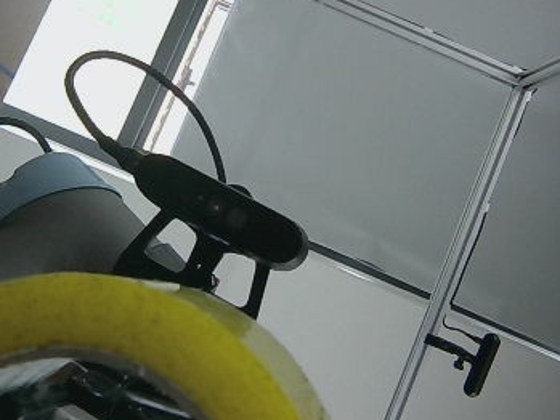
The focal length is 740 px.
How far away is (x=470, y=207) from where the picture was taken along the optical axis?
4.738ft

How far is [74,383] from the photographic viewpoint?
217 millimetres

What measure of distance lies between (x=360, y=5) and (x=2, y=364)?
52.86 inches

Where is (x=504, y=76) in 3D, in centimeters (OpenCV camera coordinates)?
(43.5, -26.0, 144.1)

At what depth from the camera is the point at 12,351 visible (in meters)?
0.154

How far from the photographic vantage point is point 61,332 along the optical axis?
15.2 centimetres

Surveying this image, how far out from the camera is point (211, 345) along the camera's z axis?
151 millimetres

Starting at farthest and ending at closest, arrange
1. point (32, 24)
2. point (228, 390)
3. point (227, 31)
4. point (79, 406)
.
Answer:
1. point (227, 31)
2. point (32, 24)
3. point (79, 406)
4. point (228, 390)

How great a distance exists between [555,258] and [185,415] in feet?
8.893

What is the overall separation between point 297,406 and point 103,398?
87 millimetres

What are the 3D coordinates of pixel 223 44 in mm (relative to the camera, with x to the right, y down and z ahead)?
(-200, -592, 2614)

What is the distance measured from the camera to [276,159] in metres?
2.628

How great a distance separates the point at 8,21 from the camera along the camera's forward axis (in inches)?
47.83

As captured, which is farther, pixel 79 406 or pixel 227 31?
pixel 227 31

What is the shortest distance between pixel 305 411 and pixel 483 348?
129.8cm

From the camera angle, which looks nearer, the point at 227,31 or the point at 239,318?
the point at 239,318

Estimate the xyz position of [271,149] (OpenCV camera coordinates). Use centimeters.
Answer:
(-2.8, -21.3, 262.7)

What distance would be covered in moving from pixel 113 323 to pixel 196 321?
0.055ft

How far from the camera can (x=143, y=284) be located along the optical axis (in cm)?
15.9

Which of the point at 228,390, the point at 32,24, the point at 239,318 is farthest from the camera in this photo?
the point at 32,24

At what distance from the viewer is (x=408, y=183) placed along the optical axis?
2659mm
